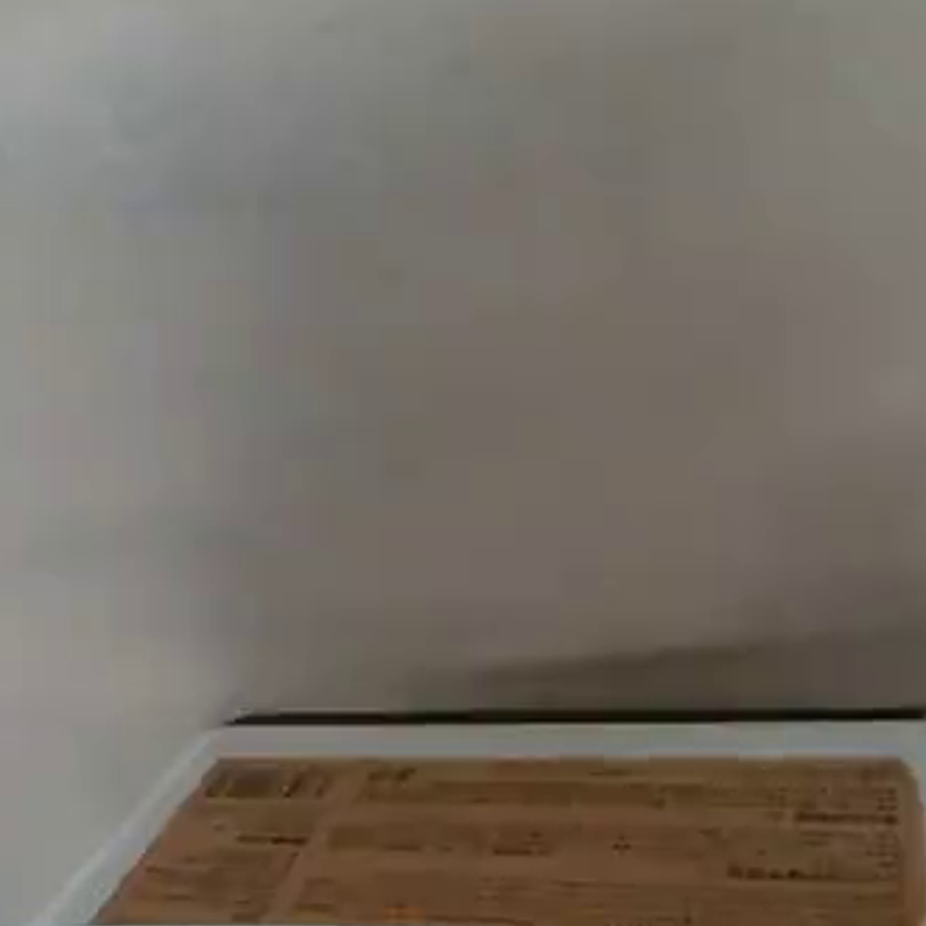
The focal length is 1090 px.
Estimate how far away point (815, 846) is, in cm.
19.2
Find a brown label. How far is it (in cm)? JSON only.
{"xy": [756, 871], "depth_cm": 18.9}
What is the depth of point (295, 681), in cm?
27.5
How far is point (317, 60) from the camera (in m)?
0.19
